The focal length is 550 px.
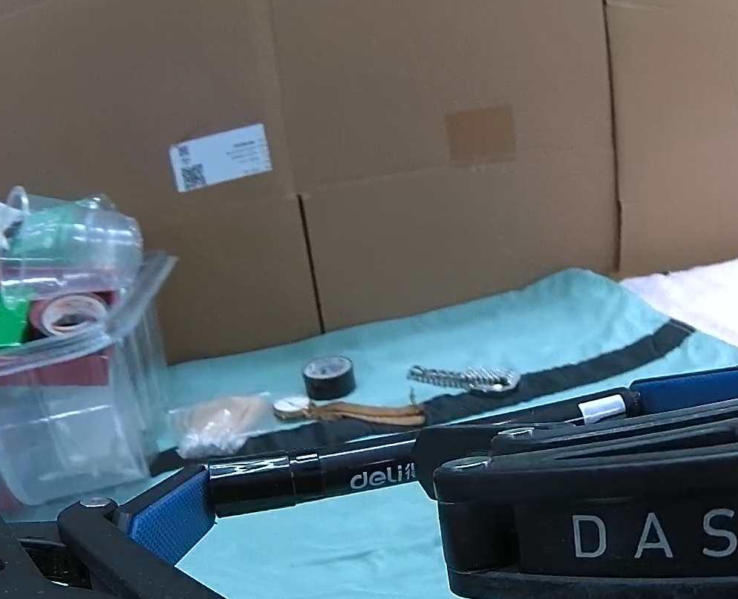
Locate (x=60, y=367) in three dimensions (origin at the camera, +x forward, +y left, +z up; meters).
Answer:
(0.253, 0.159, -0.033)

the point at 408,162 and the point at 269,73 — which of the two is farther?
the point at 408,162

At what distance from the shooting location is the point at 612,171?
0.542 meters

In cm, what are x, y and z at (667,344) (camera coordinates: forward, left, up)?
(39.8, -23.8, -3.4)

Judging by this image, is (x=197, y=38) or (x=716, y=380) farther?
(x=197, y=38)

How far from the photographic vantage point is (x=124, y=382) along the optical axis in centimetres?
29.9

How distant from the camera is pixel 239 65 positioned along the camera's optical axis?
0.417m

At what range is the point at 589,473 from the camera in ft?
0.206

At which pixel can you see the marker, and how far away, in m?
[345, 473], 0.136 m

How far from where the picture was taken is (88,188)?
1.359 ft

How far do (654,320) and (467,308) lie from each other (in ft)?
0.582

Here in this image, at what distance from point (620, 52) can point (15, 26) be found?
578mm

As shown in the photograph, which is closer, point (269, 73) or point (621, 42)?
point (269, 73)

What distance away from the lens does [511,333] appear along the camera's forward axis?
469mm

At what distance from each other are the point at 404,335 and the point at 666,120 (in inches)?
15.14

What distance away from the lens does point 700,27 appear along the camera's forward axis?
0.512m

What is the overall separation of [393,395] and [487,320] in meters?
0.153

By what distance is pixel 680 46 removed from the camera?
514 millimetres
